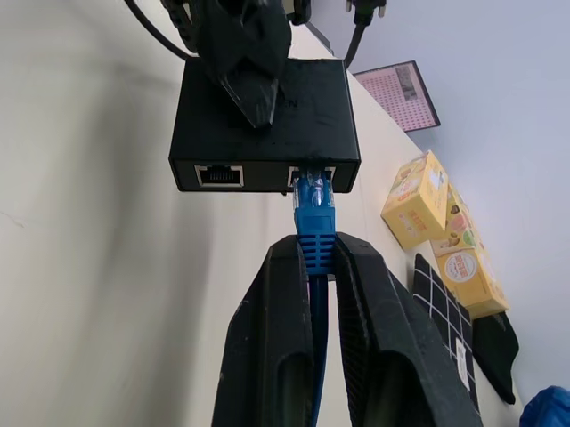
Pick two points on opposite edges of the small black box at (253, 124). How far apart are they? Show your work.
Real size: about 6.1 cm
Endpoints: (175, 124), (354, 126)
Size in pixels = sqrt((354 - 175)^2 + (126 - 124)^2) = 179 px
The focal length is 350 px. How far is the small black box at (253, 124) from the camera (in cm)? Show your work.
Depth = focal length * real size / size in pixels = 350 * 6.1 / 179 = 11.9 cm
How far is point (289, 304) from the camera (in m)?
0.065
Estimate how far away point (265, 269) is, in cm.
7.7
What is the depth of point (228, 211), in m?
0.262
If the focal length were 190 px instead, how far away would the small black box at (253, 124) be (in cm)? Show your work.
Depth = focal length * real size / size in pixels = 190 * 6.1 / 179 = 6.5 cm
